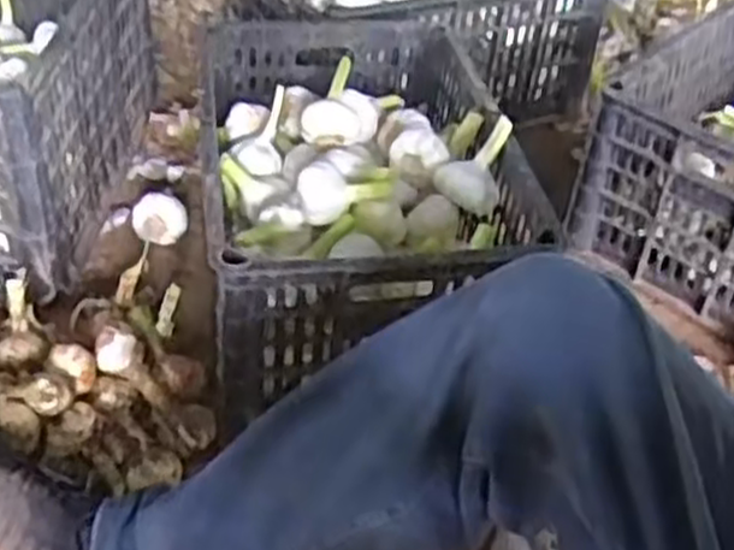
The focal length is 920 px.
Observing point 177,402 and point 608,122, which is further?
point 608,122

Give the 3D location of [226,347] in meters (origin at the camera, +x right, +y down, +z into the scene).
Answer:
(-0.118, 0.060, 0.772)

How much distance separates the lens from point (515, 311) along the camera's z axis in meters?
0.53

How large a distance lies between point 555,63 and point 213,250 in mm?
820

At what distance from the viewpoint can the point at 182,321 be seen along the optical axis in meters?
1.01

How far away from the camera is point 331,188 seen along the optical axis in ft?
2.81

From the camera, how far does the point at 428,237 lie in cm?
86.2

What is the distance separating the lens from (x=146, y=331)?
91.6 cm

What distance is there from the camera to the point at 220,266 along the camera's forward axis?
2.392 feet

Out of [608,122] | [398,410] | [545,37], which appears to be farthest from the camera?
[545,37]

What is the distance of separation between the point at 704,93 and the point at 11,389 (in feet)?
3.24

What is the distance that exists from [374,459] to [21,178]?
0.51 metres

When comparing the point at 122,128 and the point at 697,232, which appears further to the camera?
the point at 122,128

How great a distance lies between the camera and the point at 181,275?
1077 millimetres

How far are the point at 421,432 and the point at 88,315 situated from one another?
54.6cm

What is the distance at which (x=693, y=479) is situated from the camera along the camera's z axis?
0.47m

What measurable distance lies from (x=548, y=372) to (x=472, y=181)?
1.311ft

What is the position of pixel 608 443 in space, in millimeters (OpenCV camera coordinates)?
(126, 88, 488)

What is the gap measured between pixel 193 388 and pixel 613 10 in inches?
42.13

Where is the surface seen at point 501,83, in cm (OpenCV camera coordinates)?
(19.3, -27.6, 133.8)

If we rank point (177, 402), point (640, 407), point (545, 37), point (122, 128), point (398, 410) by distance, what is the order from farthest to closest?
1. point (545, 37)
2. point (122, 128)
3. point (177, 402)
4. point (398, 410)
5. point (640, 407)

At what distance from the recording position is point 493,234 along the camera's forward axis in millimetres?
860
